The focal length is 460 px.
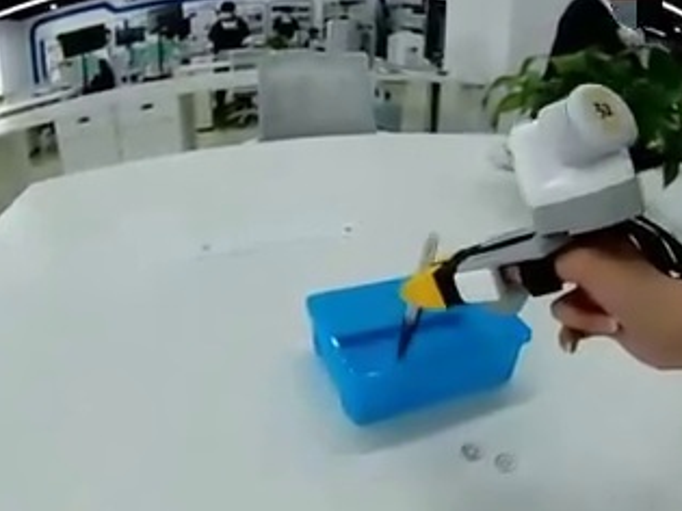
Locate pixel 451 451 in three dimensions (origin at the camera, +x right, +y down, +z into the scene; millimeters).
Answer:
(83, 145, 313)

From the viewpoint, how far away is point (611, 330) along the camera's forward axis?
0.24m

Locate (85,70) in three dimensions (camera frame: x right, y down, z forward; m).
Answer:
(-2.443, -1.863, 3.689)

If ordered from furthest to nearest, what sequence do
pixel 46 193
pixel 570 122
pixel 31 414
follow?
pixel 46 193
pixel 31 414
pixel 570 122

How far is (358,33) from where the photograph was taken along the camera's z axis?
9.075 ft

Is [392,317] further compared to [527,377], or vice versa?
[392,317]

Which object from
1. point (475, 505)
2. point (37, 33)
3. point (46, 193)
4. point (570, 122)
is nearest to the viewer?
point (570, 122)

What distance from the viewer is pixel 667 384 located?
362mm

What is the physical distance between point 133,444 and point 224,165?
722mm

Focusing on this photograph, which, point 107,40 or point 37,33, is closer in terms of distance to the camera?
point 107,40

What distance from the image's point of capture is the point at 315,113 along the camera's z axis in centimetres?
163.6

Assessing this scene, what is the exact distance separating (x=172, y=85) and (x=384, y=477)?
2.36 meters

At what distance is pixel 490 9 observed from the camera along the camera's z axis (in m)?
2.46

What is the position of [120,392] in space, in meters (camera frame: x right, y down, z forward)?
(-0.200, 0.119, 0.364)

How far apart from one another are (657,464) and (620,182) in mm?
250

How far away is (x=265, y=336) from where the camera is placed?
0.44m

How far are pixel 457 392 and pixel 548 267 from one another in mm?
163

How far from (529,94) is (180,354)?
656mm

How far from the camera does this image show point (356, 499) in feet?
0.92

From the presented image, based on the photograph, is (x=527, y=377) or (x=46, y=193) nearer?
(x=527, y=377)

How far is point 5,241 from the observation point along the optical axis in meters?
0.68

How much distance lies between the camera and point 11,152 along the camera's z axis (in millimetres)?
2549

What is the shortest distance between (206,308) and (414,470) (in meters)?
0.29
